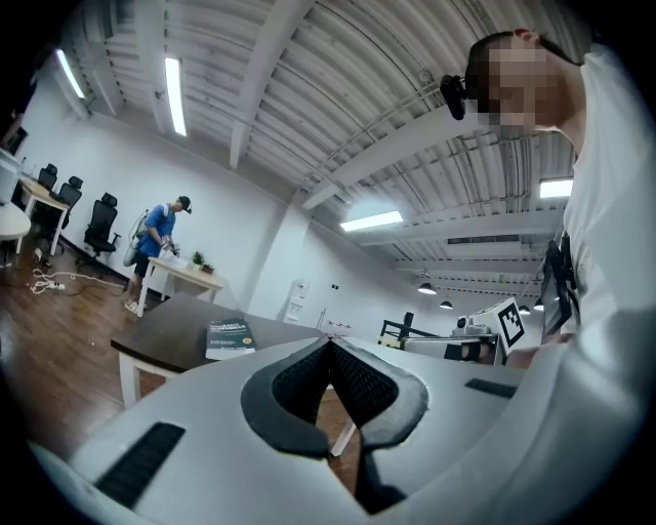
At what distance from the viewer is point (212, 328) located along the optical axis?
1.771 ft

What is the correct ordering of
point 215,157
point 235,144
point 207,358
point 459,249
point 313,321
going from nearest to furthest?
point 207,358 < point 235,144 < point 215,157 < point 459,249 < point 313,321

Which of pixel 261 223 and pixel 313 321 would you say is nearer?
pixel 261 223

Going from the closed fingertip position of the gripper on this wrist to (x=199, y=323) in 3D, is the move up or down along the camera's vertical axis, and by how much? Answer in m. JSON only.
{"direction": "down", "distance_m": 0.246}

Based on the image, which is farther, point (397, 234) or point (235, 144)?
point (397, 234)

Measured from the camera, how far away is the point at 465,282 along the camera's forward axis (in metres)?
4.516

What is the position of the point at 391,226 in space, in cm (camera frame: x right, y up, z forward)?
(144.8, 83.3, 341.2)

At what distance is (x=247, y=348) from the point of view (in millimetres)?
488

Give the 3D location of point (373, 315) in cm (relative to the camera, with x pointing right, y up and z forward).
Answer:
(145.4, -174.7, 477.4)

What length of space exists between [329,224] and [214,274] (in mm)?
2704

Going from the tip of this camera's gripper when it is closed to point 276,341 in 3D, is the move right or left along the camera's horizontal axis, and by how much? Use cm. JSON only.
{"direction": "left", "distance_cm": 30.5}

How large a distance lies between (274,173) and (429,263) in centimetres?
482.8

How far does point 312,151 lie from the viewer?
2090 mm

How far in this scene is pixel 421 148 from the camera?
1195 millimetres

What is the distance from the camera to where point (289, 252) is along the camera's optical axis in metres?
3.032

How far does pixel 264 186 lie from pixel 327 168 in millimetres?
1343

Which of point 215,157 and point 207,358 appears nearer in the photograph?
point 207,358

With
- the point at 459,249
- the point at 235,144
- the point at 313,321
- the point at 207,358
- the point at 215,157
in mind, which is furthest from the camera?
the point at 313,321

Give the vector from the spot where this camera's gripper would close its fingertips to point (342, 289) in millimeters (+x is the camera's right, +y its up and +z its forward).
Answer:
(365, -695, 3966)

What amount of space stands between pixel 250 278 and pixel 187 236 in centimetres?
140.2

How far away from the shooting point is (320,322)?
369.0 cm

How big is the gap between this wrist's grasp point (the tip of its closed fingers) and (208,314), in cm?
98.6

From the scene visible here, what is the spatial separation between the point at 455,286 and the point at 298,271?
5564mm

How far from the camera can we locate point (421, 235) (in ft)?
9.247

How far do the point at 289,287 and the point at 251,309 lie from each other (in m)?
0.857

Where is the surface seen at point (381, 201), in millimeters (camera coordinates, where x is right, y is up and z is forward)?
(998, 1139, 2724)

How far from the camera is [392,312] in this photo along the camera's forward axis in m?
5.345
